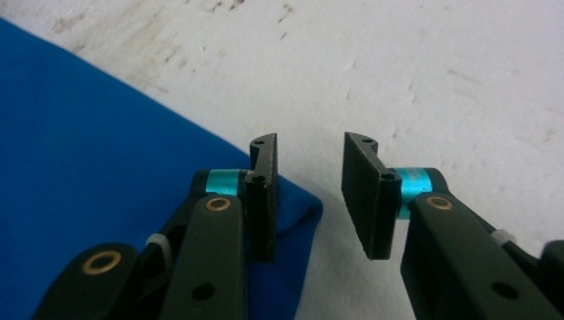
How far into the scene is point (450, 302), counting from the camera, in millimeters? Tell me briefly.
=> The distance from the camera to point (450, 302) is 50 mm.
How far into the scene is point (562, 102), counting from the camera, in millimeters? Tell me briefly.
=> The distance from the camera to point (562, 102) is 117 mm.
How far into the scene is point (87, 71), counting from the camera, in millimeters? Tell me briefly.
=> The distance from the camera to point (87, 71) is 161 mm.
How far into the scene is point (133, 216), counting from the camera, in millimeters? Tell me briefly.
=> The distance from the camera to point (133, 216) is 108 mm.
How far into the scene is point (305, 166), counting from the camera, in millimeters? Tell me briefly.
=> The distance from the camera to point (305, 166) is 121 mm.
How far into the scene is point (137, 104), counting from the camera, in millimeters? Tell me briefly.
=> The distance from the camera to point (137, 104) is 140 mm.
